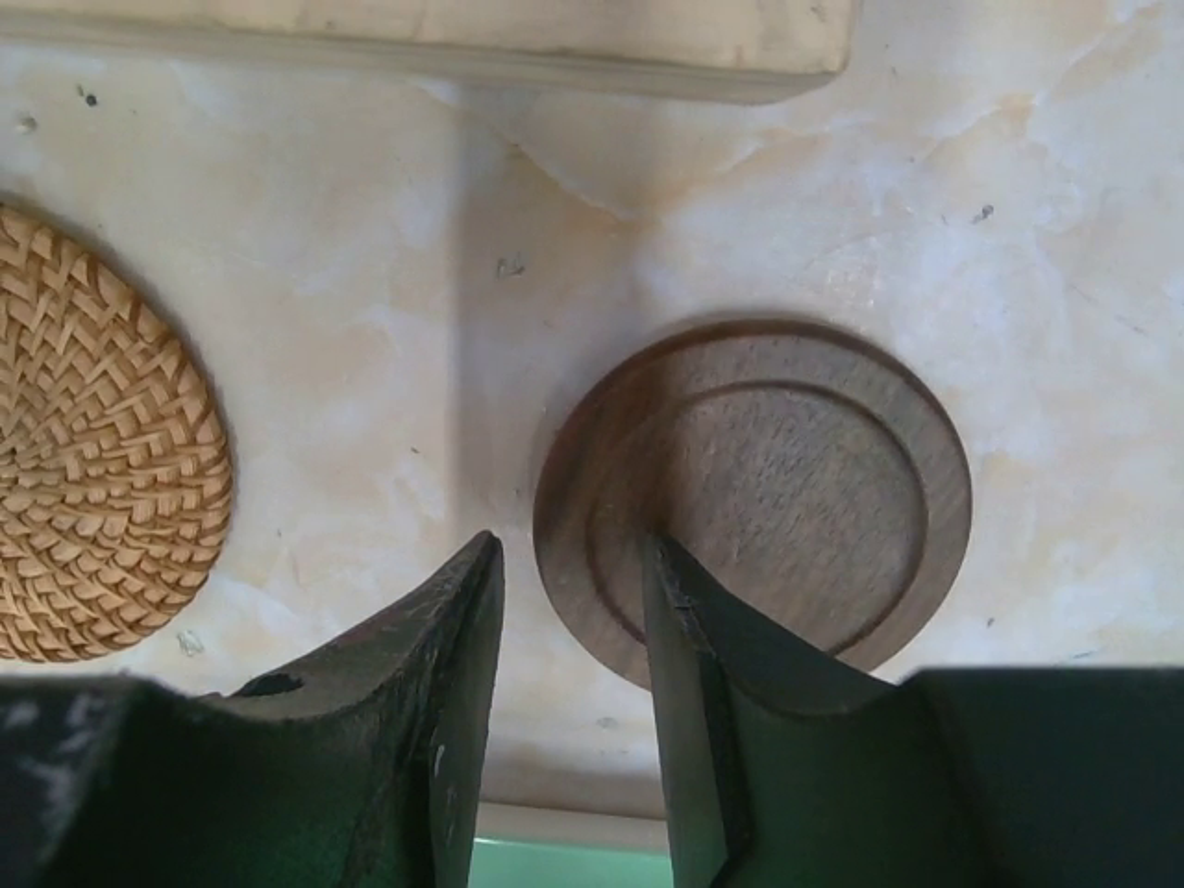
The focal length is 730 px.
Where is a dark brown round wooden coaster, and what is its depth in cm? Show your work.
Pixel: (779, 444)
Endpoints: (535, 515), (968, 482)
Size in pixels = √((968 - 535)² + (515 - 482)²) = 434 px
Actual size ≈ 8.7 cm
Distance = focal length × actual size / size in pixels = 730 × 8.7 / 434 = 14.6 cm
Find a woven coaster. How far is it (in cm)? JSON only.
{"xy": [113, 443], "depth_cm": 14.9}
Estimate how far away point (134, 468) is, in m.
0.15
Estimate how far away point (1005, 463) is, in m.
0.15
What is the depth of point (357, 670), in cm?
7.8
